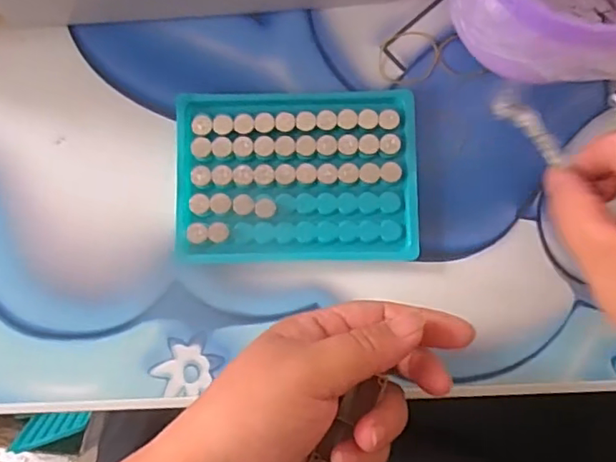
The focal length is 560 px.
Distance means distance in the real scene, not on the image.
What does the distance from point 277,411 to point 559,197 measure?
16.8 cm

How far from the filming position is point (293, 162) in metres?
0.311

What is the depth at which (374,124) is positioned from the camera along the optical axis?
31.2 centimetres

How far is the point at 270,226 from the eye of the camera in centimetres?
31.3

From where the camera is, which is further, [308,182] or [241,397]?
[308,182]

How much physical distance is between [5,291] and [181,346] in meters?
0.104

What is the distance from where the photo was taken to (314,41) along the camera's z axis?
328mm

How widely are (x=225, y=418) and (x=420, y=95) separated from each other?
204 millimetres

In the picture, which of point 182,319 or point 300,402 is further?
point 182,319

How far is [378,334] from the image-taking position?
24.1 centimetres

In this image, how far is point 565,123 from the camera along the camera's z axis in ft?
1.019

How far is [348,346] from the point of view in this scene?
23.5 centimetres

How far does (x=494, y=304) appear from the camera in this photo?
1.024 ft

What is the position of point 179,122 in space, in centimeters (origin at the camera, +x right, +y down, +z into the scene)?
(-7.1, -6.0, 31.5)

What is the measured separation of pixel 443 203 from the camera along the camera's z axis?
316 mm

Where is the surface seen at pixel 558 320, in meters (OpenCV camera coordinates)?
(0.136, 0.049, 0.307)

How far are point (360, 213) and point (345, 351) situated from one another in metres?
0.101

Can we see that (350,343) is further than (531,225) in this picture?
No

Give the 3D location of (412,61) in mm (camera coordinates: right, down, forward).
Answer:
(61, -98, 325)

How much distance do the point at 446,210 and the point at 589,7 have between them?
132 millimetres

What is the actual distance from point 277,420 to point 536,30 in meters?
0.195
